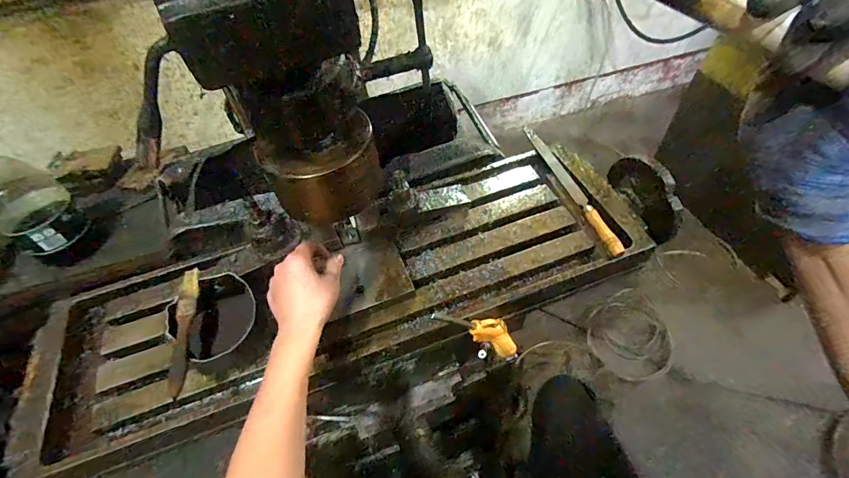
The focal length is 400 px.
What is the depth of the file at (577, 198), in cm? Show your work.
Edge pixels: (526, 128), (619, 256)
Actual size parallel to the image plane: about 24.0 cm
Apparent size = sqrt((619 - 526)^2 + (256 - 128)^2) = 158 px
Depth = focal length * actual size / apparent size = 400 * 24.0 / 158 = 60.8 cm
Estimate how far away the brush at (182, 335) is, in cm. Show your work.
Edge pixels: (192, 268), (173, 399)
Actual size parallel to the image plane: about 14.8 cm
Apparent size = sqrt((192 - 173)^2 + (399 - 268)^2) = 132 px
Depth = focal length * actual size / apparent size = 400 * 14.8 / 132 = 44.8 cm
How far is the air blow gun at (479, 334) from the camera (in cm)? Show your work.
Edge pixels: (434, 314), (509, 359)
Actual size parallel to the image plane: about 11.4 cm
Apparent size = sqrt((509 - 434)^2 + (359 - 314)^2) = 87 px
Depth = focal length * actual size / apparent size = 400 * 11.4 / 87 = 52.4 cm
